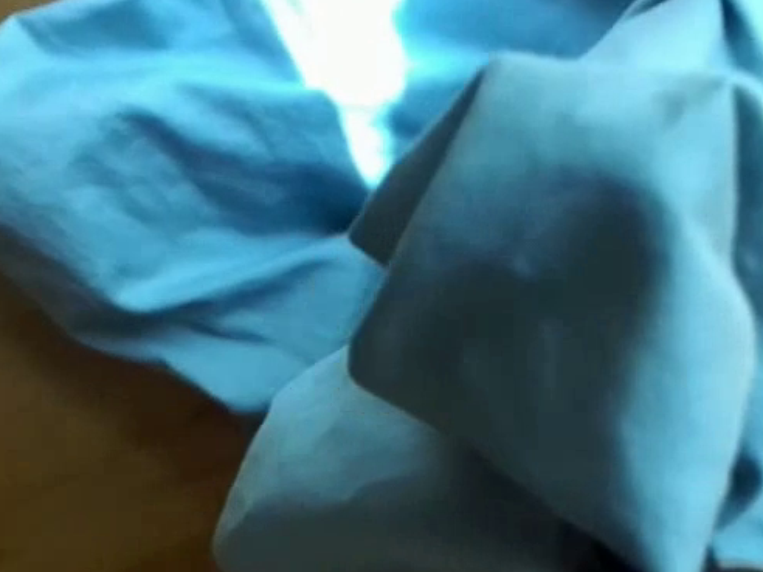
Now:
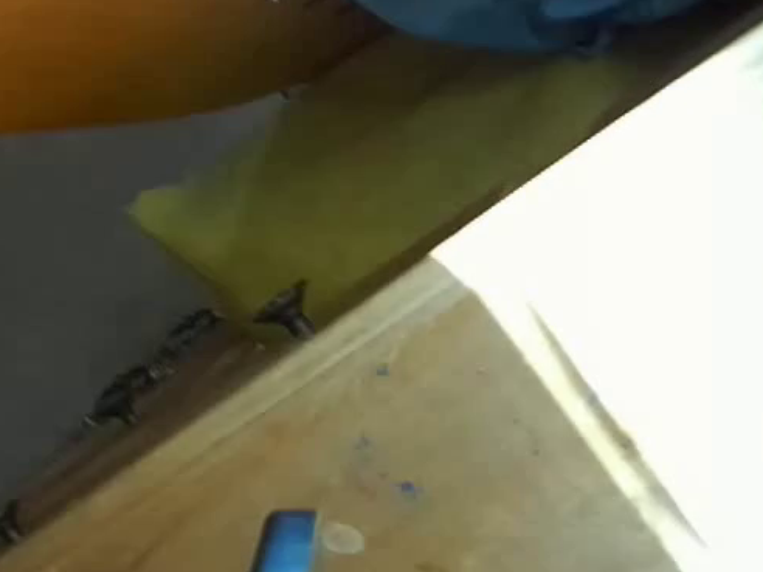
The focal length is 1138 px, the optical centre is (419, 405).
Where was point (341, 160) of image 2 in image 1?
out of view
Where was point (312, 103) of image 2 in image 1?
out of view
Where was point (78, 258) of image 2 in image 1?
out of view
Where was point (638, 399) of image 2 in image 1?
out of view
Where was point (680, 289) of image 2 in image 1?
out of view
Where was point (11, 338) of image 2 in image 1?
out of view
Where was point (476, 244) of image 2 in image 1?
out of view
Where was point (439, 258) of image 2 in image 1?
out of view
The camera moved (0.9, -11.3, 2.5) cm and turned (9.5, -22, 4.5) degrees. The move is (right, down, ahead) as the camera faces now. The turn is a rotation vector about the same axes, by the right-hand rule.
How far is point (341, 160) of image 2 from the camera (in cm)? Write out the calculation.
In image 1: out of view, so can't triangulate
Depth by eye ~ 71.9 cm
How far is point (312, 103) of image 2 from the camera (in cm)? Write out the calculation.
In image 1: out of view, so can't triangulate
Depth by eye ~ 76.7 cm
